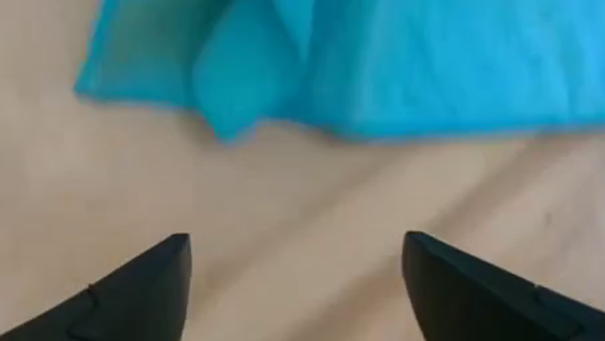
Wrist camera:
the spot at (227, 83) depth estimate (inches) = 8.0
depth order the spot at (508, 86) vs the spot at (186, 24) - farther = spot at (508, 86)
straight-line distance the spot at (468, 320) to the spot at (186, 24) (inches) = 6.9
extra depth of the spot at (414, 111) over the spot at (468, 320) (inches) = 6.8
the spot at (226, 0) observed depth (inches) = 8.3
depth to the spot at (343, 106) (inches) = 9.1
